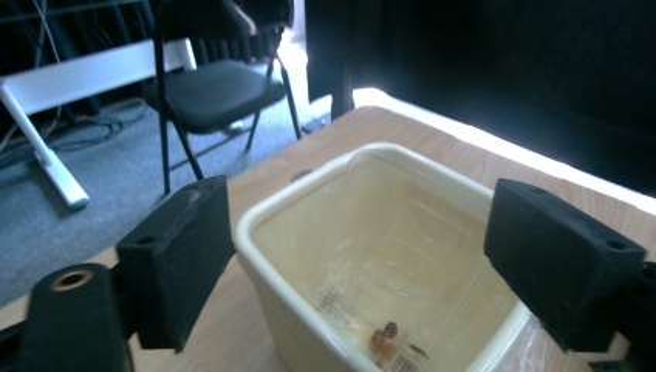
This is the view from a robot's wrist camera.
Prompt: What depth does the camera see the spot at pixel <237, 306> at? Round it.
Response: Approximately 33 cm.

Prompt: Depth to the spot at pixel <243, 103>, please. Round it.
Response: Approximately 103 cm.

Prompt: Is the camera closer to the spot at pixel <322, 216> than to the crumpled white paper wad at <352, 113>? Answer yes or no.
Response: I don't see any crumpled white paper wad in this image.

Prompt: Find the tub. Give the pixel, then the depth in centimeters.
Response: <372, 256>, 33 cm

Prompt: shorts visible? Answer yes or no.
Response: No.

